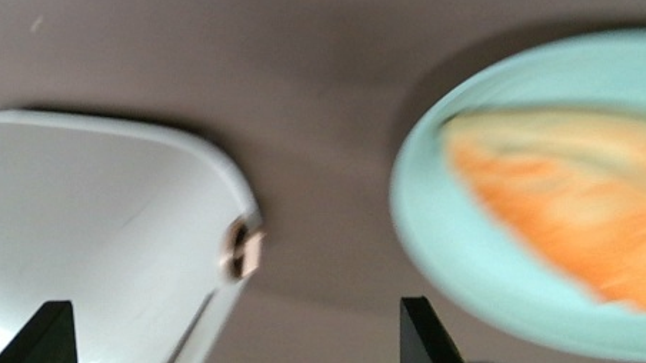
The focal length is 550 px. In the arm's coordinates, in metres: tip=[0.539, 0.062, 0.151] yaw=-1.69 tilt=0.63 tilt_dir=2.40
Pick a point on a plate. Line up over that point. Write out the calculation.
Plate: at (443, 236)
Where the gripper would land: (381, 35)
Offset right in the image ~ 0.049 m
Offset up in the image ~ -0.117 m
Image right, in the arm's axes = (cos(yaw), sin(yaw)) = (cos(-1.69), sin(-1.69)) = (-0.119, -0.993)
Image up, in the arm's axes = (-sin(yaw), cos(yaw)) = (0.993, -0.119)
Move = offset right * image right + offset up * image up = 0.049 * (-0.119, -0.993) + (-0.117) * (0.993, -0.119) = (-0.122, -0.035) m
Target = tip + move = (0.539, 0.062) + (-0.122, -0.035) = (0.417, 0.027) m
Length of the move = sqrt((-0.122)**2 + (-0.035)**2) = 0.127 m
Lined up already (within 0.02 m)? 0.127 >= 0.02, so no
